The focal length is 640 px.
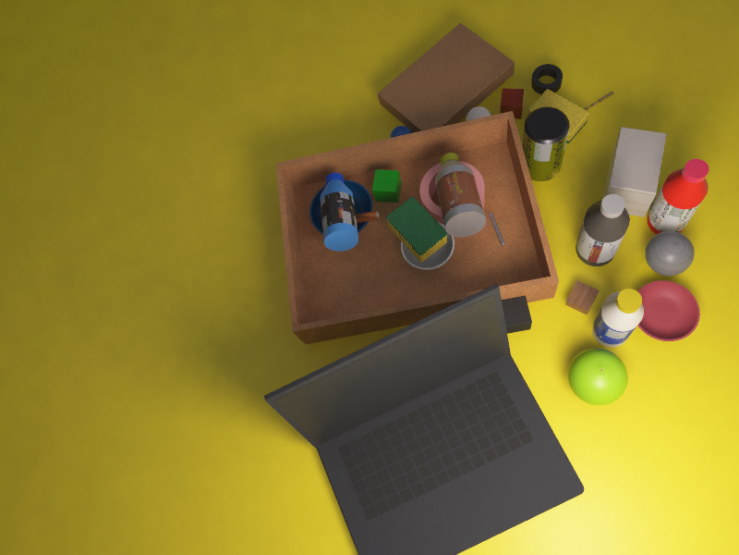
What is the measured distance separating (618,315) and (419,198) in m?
0.390

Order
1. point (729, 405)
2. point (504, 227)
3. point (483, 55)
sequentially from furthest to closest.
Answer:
point (483, 55)
point (504, 227)
point (729, 405)

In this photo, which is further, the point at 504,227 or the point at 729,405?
the point at 504,227

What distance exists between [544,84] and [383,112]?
0.937 feet

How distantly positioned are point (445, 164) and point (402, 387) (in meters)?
0.356

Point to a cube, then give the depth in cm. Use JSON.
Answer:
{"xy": [516, 314], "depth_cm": 94.7}

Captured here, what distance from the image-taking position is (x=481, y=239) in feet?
3.416

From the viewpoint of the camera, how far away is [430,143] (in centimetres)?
107.1

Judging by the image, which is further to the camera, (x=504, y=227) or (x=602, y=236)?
(x=504, y=227)

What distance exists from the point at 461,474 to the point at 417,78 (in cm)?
67.8

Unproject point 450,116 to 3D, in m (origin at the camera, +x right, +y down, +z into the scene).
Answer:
(0.139, -0.278, 1.099)

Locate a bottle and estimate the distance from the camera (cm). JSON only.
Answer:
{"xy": [618, 317], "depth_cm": 84.7}

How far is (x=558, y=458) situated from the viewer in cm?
89.5

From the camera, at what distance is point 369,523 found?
2.979ft

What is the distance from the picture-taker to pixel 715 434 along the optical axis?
88.3 cm

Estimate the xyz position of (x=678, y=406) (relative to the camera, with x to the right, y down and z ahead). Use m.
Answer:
(0.438, 0.183, 0.903)

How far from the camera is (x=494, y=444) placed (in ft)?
3.007

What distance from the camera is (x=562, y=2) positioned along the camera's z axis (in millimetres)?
1183

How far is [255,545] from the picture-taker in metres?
0.936
